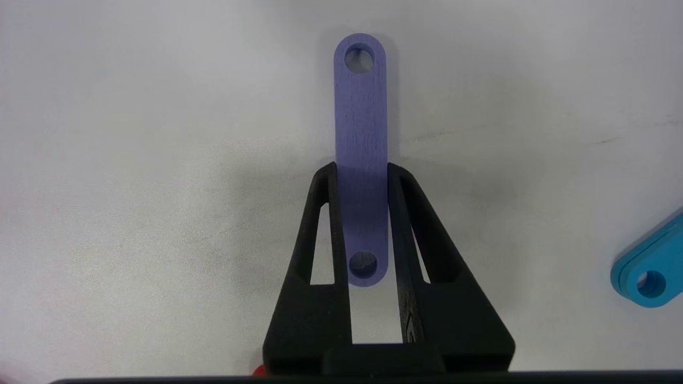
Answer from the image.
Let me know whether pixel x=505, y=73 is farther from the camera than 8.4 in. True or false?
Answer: False.
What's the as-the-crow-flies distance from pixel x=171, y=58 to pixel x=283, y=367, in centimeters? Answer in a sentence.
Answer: The Euclidean distance from pixel x=171, y=58 to pixel x=283, y=367 measures 11.6 cm.
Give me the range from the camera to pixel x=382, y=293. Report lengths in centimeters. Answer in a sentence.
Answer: The z-distance from the camera to pixel x=382, y=293 is 13.0 cm.
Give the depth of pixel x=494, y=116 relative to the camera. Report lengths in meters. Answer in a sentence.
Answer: From where the picture was taken, pixel x=494, y=116 is about 0.125 m away.
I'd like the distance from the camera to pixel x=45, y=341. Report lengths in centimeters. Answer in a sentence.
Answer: From where the picture was taken, pixel x=45, y=341 is about 13.7 cm away.
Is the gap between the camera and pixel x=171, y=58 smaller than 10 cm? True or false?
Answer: False.
